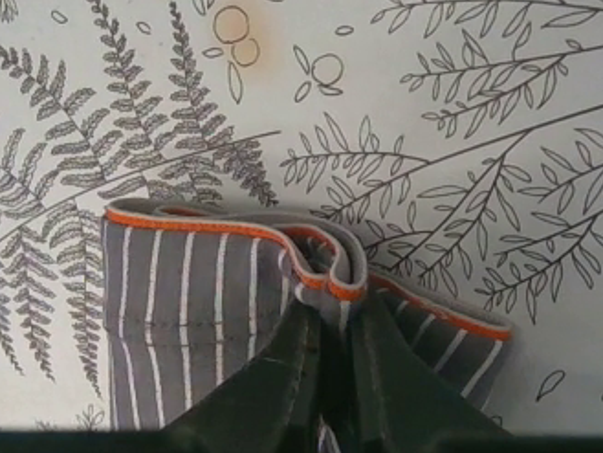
Between the spot at (186,382) and the spot at (319,151), the one lying at greater depth is the spot at (186,382).
Between the spot at (534,116) and the spot at (79,219), the distance is 11.9 cm.
The z-distance from the camera to the spot at (279,101) is 15.2 cm.
The distance of the spot at (242,24) from the spot at (541,123) is about 6.5 cm.
